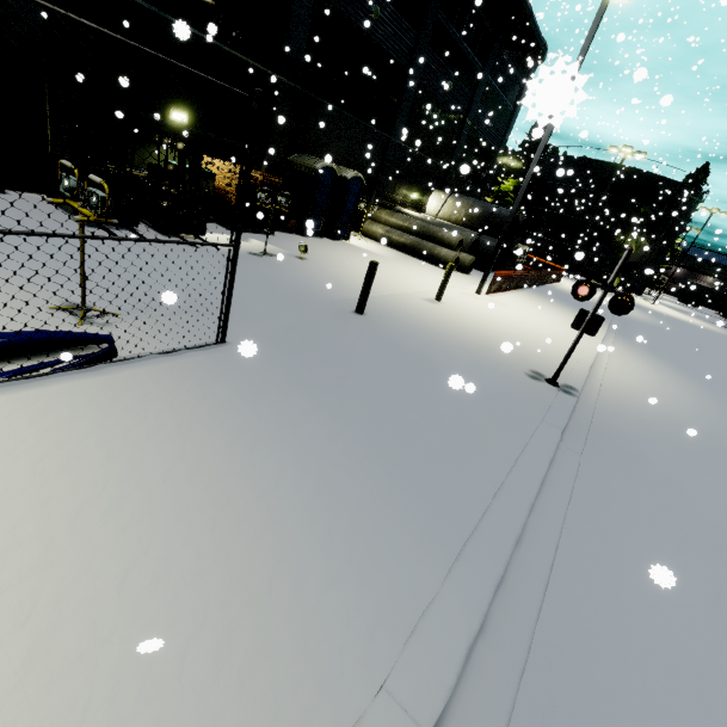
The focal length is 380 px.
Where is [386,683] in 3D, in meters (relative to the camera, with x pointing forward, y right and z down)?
(2.24, 0.13, 1.90)

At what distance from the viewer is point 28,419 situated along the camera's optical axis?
3202 mm

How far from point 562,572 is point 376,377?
3.30 m

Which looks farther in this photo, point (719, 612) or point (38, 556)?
point (719, 612)

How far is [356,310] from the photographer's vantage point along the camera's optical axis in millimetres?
8442

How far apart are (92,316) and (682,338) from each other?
30.0 m

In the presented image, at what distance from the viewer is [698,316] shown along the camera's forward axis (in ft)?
159

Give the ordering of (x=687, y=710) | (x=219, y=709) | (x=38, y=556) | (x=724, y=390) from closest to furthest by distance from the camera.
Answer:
(x=219, y=709) < (x=38, y=556) < (x=687, y=710) < (x=724, y=390)

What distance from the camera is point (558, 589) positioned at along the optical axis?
362cm

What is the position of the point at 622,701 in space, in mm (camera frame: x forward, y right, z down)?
(2857, 1942, 2532)

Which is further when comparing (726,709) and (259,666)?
(726,709)

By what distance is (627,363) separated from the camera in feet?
43.2

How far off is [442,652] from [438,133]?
2736 centimetres

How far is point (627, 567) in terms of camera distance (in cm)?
416

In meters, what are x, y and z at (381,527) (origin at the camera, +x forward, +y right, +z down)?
(3.31, 0.16, 1.43)

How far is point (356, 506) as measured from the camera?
135 inches

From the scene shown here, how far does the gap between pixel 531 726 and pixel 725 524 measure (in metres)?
5.15

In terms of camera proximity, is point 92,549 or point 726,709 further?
point 726,709

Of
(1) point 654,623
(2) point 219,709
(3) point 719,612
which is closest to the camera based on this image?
(2) point 219,709

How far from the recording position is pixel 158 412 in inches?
148

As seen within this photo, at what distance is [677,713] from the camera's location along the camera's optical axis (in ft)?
9.54

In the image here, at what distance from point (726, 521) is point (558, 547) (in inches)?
146

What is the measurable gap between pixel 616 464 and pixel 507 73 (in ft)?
104
